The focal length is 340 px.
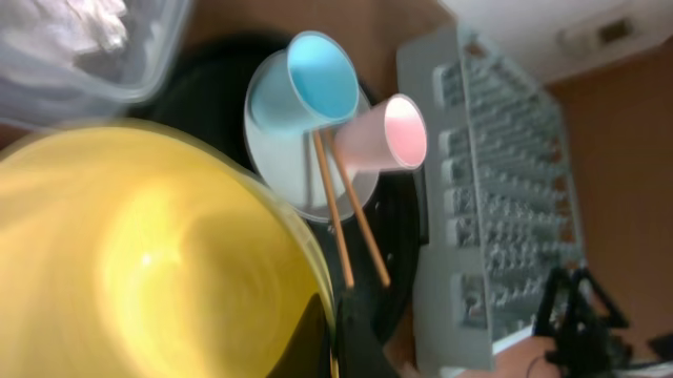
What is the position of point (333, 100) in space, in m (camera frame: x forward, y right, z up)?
(0.315, -0.003, 0.083)

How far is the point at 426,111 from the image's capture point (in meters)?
0.495

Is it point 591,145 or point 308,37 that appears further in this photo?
point 591,145

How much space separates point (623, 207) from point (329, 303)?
97.7cm

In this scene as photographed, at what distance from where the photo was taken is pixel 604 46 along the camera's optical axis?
0.775m

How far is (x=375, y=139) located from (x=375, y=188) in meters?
0.102

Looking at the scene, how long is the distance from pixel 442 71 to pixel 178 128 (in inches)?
14.53

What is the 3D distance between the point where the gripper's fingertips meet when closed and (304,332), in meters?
0.025

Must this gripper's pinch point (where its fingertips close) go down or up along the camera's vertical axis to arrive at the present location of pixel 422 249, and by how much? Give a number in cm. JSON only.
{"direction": "down", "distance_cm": 4.7}

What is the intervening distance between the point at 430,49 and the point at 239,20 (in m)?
0.293

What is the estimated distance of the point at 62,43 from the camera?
19.4cm

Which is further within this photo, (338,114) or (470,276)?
(470,276)

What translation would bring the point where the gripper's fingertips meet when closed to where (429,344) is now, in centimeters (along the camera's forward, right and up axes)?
(34.7, 12.1, -16.8)

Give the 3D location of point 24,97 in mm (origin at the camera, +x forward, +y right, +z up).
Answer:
(213, -197, 59)

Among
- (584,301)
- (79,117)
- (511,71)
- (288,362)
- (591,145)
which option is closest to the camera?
(288,362)

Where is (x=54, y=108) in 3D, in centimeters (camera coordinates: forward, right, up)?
(22.2, -18.7, 5.4)

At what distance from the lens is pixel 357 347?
6.6 centimetres

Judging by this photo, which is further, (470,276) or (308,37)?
(470,276)

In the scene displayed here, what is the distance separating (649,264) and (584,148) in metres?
0.299

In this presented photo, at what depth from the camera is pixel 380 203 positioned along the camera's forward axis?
434mm

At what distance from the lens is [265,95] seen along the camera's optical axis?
0.301m

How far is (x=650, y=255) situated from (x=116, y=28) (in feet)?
3.367

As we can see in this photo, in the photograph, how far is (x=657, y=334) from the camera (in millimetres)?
731

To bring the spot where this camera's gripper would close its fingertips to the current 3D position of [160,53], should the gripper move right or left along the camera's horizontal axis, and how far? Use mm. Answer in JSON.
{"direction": "left", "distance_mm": 94}

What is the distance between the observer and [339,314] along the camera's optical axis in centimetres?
8.1

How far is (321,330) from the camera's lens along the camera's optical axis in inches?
2.86

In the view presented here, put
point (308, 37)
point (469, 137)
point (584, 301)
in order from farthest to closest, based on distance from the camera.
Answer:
point (469, 137)
point (584, 301)
point (308, 37)
